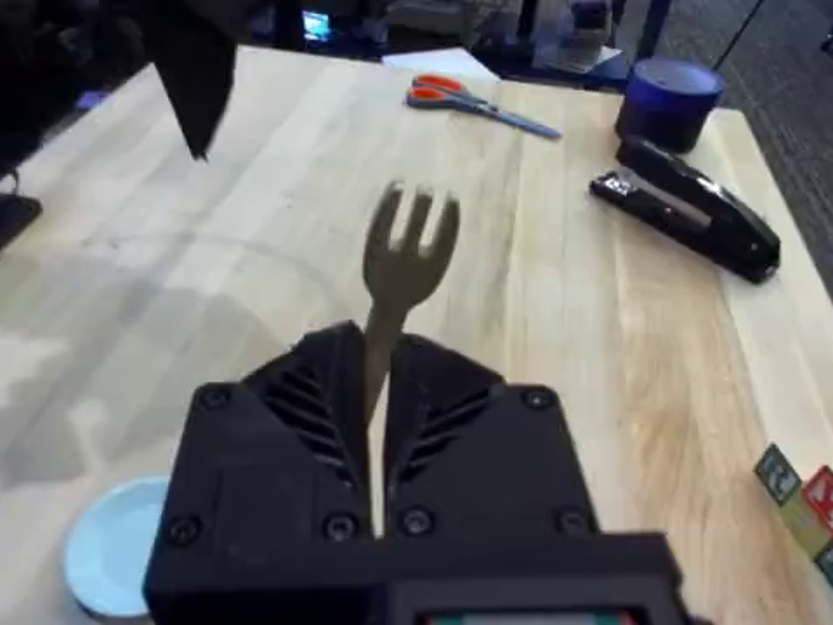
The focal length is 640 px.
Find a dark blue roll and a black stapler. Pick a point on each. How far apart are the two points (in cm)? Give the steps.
Dark blue roll: pixel (672, 89), depth: about 67.9 cm
Black stapler: pixel (703, 217), depth: about 57.8 cm
Difference in the image plane: about 15.3 cm
Depth difference = 67.9 - 57.8 = 10.1 cm
Distance = sqrt(difference in the image plane^2 + depth difference^2) = sqrt(15.3^2 + 10.1^2) = 18.3 cm
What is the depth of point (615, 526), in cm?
37.2
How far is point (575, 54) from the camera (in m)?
2.406
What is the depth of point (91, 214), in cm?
58.8
